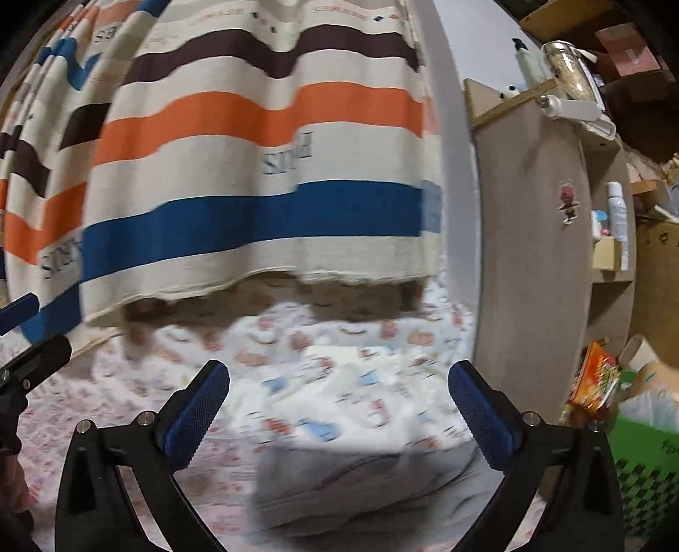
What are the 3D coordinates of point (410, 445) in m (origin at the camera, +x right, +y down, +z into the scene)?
(0.060, 0.142, 0.183)

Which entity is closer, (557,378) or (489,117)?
(557,378)

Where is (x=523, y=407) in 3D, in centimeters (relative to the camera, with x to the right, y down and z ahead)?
(26.5, 18.7, 27.6)

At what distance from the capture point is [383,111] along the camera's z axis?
0.28 metres

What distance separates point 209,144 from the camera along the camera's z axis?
25.5 centimetres

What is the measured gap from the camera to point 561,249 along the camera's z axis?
0.23 metres

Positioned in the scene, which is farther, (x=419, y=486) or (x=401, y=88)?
(x=401, y=88)

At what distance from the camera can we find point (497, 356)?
0.35 meters

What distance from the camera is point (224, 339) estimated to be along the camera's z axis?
1.112 ft

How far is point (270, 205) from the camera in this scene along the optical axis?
364 mm

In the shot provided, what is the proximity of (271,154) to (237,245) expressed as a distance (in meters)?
0.15

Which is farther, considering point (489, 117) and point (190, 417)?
point (489, 117)

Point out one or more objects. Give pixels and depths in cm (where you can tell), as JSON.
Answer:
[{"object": "green basket", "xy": [640, 468]}, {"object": "brown wooden shelf panel", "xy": [533, 254], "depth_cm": 28.1}, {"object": "pants", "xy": [361, 395], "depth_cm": 21.2}, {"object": "grey garment", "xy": [361, 490], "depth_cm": 14.8}]

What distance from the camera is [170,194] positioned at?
245 millimetres

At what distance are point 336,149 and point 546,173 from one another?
0.879 ft

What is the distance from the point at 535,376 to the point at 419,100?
0.41 m

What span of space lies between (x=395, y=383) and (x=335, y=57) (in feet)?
1.34

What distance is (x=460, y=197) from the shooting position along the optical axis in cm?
40.8
